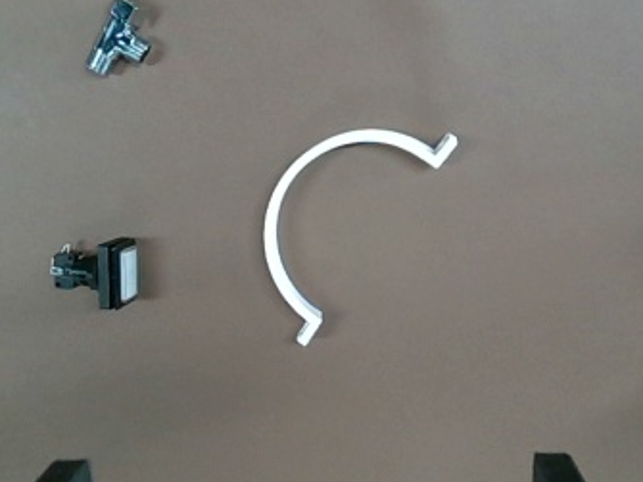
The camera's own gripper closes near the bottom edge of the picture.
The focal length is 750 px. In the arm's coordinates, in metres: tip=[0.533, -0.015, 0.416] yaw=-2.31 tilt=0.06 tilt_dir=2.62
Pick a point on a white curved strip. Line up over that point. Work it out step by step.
White curved strip: at (436, 154)
Going straight down, the gripper lands at: (343, 192)
Offset right in the picture ≈ 0.071 m
Offset up in the picture ≈ 0.029 m
Picture right, in the arm's axes = (cos(yaw), sin(yaw)) = (cos(-2.31), sin(-2.31)) = (-0.674, -0.739)
Picture up, in the arm's axes = (-sin(yaw), cos(yaw)) = (0.739, -0.674)
Move = offset right × picture right + offset up × picture up = 0.071 × (-0.674, -0.739) + 0.029 × (0.739, -0.674) = (-0.026, -0.072) m
New position = tip + move = (0.533, -0.015) + (-0.026, -0.072) = (0.507, -0.087) m
Distance to move = √((-0.026)² + (-0.072)²) = 0.077 m
Lined up already (within 0.02 m)? 0.077 ≥ 0.02, so no
